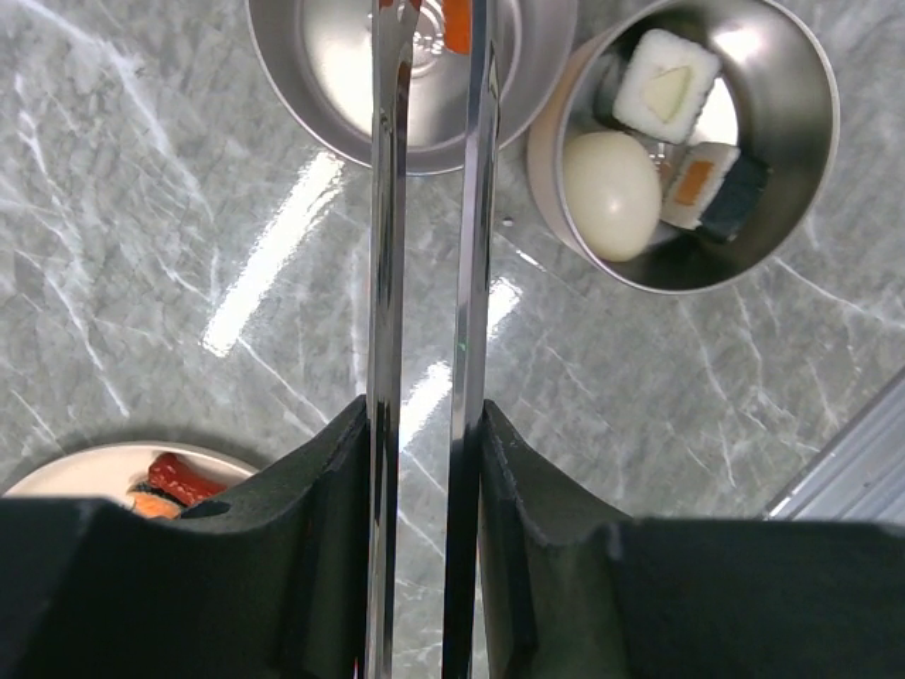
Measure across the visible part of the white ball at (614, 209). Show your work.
True size ≈ 5.6 cm
Endpoints: (605, 131), (621, 261)
Size in pixels = √((621 - 605)² + (261 - 131)²) = 131 px
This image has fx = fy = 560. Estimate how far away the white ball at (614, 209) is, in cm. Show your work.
Depth = focal length × true size / size in pixels = 560 × 5.6 / 131 = 23.9 cm
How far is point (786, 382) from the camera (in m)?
0.331
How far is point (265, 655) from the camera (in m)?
0.062
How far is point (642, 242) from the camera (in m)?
0.250
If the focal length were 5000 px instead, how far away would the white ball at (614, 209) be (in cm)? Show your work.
Depth = focal length × true size / size in pixels = 5000 × 5.6 / 131 = 213.7 cm
